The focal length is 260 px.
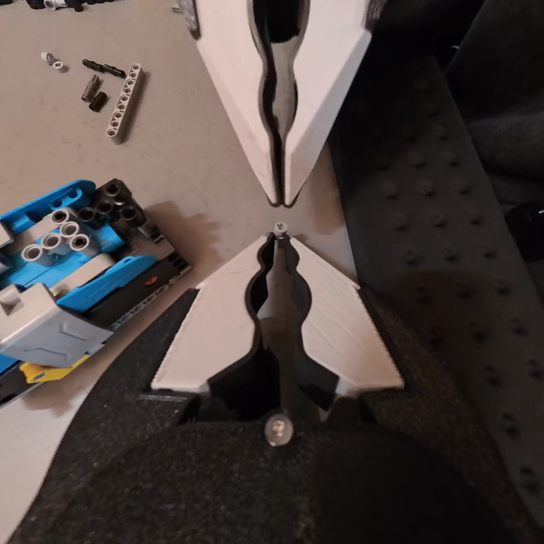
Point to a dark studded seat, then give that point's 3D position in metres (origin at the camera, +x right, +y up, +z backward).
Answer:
(441, 254), at (0.098, 0.011, -0.144)

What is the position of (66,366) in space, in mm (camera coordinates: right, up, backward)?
(-95, -43, -127)

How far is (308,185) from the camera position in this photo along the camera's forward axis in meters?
0.179

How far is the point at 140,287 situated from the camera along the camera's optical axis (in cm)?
13.5

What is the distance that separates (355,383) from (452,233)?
131mm

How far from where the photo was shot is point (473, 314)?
135 millimetres

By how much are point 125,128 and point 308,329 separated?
0.202m

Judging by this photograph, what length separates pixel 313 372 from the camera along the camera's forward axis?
0.071m

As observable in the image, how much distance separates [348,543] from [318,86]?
115 mm

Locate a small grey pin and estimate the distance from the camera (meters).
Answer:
[280,228], 0.154 meters

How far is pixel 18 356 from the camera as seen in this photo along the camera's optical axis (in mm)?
107

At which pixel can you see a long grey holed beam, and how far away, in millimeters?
[124, 103], 188 millimeters

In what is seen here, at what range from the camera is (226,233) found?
0.553 ft

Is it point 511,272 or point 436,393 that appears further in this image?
point 511,272

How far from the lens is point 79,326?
11.6cm

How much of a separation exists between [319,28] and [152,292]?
13.8cm

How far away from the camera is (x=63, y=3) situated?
0.721 ft

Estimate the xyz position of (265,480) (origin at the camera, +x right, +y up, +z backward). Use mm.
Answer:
(-1, -36, -46)

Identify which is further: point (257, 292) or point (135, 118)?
point (135, 118)

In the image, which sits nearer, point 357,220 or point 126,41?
point 357,220
